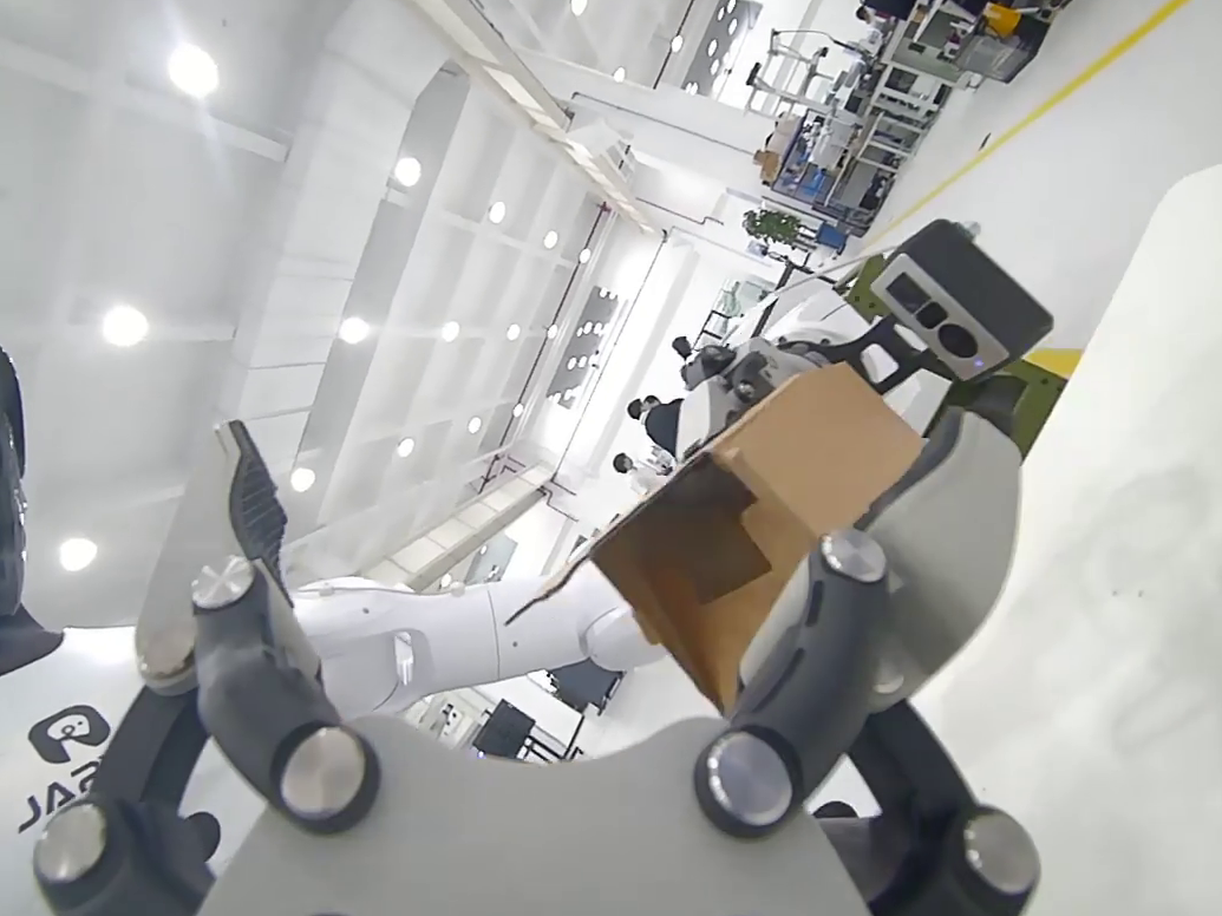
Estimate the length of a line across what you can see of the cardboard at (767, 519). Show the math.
True size ≈ 13.3 cm
Endpoints: (649, 638), (884, 403)
Size in the image = √((884 − 649)² + (638 − 403)²) = 332 px
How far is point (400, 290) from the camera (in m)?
5.368
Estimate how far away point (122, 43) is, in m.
2.984
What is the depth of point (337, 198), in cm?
458.4
